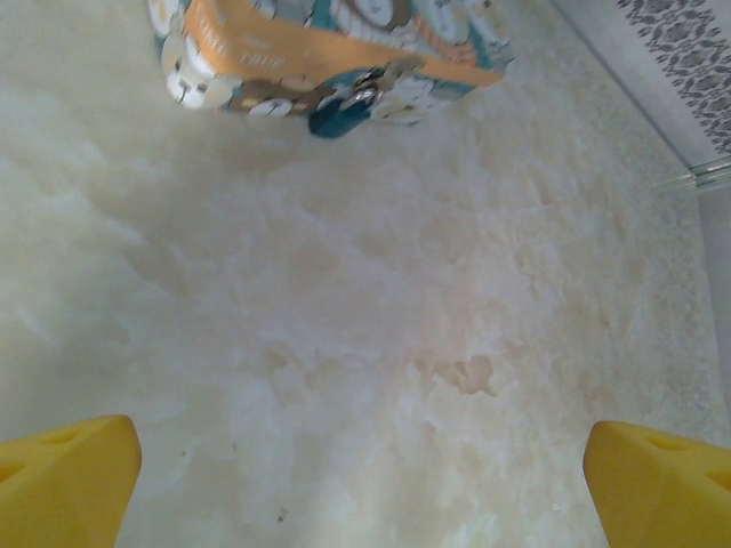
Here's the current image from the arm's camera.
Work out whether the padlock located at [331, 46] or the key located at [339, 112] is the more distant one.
The key.
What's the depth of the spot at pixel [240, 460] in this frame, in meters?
About 0.188 m.
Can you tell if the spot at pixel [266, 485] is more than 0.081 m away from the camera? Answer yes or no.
Yes.
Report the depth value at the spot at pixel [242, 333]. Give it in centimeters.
About 19.9 cm.
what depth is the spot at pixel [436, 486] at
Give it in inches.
About 10.1 in.
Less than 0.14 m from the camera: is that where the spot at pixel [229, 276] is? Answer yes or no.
No.
